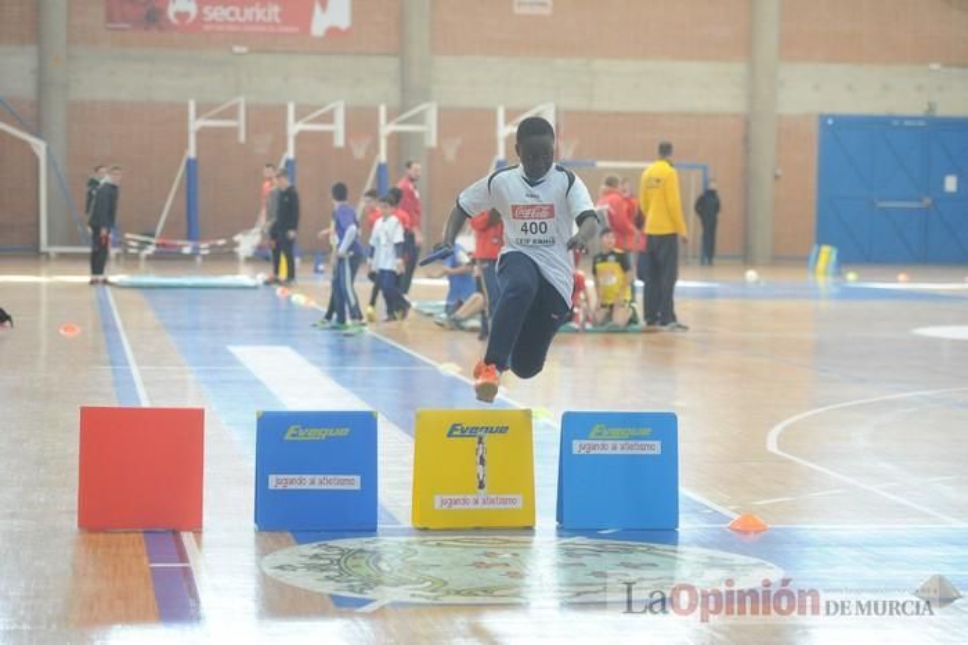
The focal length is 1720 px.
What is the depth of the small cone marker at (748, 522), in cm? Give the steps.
Edges: (728, 527), (768, 527)
Actual span across the view ≈ 21.5 cm
Span in the image = 768 - 728 = 40 px
Distance = focal length * actual span / span in the image = 1720 * 21.5 / 40 = 924.5 cm
